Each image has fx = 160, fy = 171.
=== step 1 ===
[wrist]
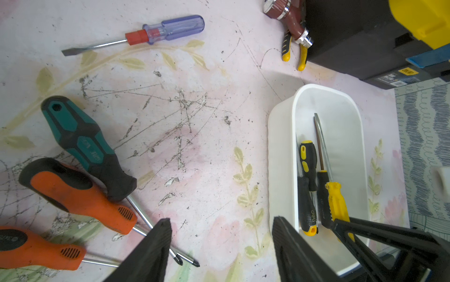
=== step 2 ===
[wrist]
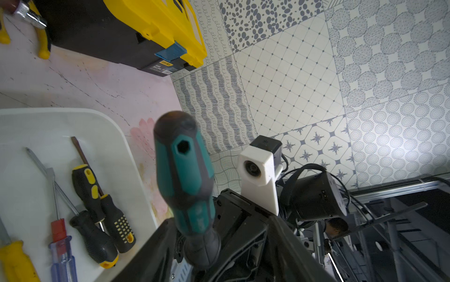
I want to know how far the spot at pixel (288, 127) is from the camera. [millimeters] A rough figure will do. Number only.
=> 668
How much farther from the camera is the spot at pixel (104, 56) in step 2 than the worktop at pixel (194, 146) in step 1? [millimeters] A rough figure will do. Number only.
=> 119
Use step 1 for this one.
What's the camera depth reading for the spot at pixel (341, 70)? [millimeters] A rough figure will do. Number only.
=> 359
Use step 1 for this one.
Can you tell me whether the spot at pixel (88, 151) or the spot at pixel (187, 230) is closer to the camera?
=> spot at pixel (88, 151)
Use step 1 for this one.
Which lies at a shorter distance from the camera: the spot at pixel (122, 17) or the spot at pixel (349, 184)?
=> spot at pixel (122, 17)
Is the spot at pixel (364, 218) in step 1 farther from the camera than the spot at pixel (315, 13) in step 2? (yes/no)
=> no
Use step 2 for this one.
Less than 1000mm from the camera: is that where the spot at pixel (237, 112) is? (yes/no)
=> yes
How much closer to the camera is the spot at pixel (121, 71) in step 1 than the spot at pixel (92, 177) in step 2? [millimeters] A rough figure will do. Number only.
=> 46
